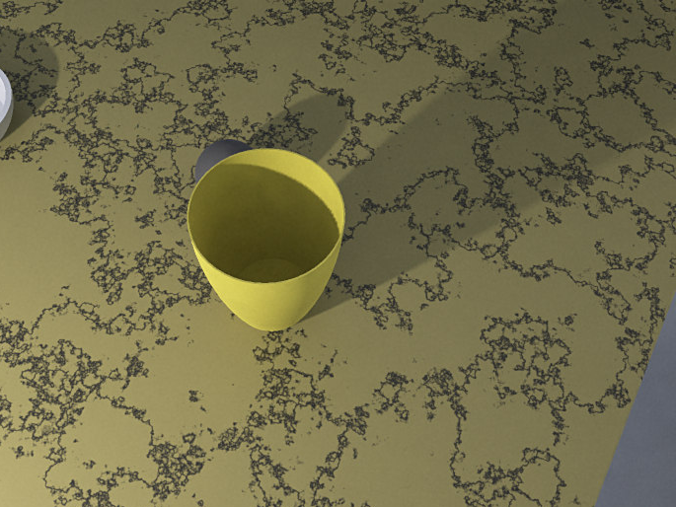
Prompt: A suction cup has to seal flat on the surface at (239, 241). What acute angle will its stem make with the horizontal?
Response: approx. 13°

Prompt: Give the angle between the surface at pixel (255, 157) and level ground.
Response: approx. 89°

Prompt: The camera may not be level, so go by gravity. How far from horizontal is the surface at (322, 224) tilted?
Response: approx. 82°

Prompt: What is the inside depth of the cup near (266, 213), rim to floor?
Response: approx. 117 mm

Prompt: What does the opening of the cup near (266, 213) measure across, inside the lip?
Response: approx. 93 mm

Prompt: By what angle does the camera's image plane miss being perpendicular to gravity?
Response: approx. 28°

